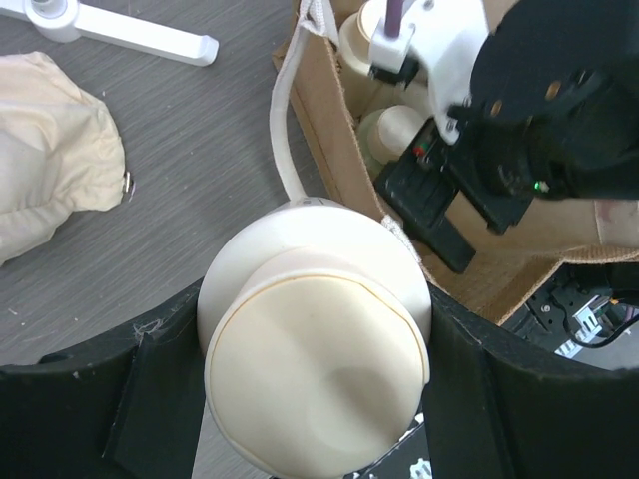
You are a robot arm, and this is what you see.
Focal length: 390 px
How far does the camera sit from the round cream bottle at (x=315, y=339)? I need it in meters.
0.092m or so.
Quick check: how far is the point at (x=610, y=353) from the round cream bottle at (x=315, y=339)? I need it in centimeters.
Roughly 62.4cm.
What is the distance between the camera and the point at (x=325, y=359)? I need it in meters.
It's roughly 0.092m from the lens.
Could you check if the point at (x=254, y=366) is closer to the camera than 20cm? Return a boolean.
True
